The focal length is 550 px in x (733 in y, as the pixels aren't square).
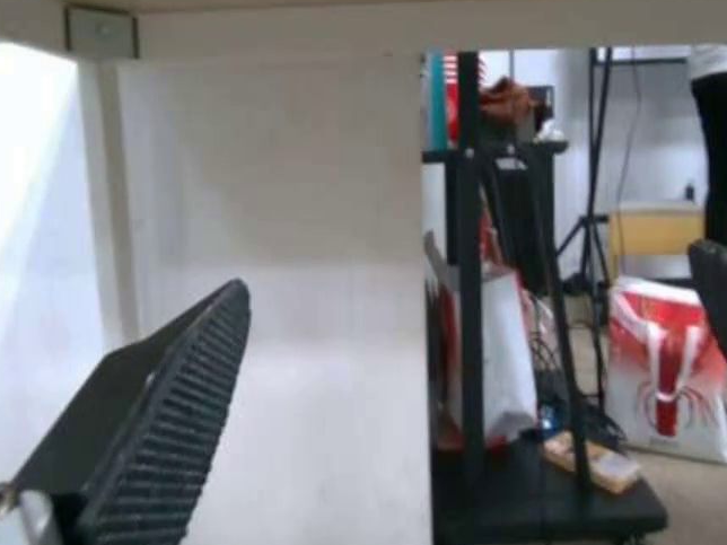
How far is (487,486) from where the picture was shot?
3.482ft

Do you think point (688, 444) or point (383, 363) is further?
point (688, 444)

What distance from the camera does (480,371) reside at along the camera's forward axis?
1.005 m

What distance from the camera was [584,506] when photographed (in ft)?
3.243

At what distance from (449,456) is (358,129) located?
59.1 cm

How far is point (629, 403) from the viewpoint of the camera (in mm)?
1304

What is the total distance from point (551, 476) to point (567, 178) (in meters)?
1.915

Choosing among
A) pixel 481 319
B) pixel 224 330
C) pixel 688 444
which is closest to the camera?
pixel 224 330

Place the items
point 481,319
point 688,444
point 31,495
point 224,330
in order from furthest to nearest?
point 688,444
point 481,319
point 224,330
point 31,495

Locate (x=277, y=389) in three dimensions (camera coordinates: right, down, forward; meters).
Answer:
(-0.133, 0.140, 0.910)

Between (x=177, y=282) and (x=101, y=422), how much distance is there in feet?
2.802

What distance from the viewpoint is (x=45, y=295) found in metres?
0.931

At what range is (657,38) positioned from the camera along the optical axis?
0.690 metres

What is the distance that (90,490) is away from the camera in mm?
74

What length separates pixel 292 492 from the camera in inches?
36.69

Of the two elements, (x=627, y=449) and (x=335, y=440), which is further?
(x=627, y=449)

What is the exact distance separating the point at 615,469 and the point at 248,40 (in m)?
0.878

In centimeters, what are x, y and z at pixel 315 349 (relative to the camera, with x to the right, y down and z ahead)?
(-7.1, 9.1, 89.6)

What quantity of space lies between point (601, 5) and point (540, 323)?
0.674 m

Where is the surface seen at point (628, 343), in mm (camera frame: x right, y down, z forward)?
(650, 132, 1298)

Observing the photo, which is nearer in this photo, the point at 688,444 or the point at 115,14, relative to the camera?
the point at 115,14

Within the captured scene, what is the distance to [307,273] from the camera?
88.0 cm

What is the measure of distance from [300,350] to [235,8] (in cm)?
39.7
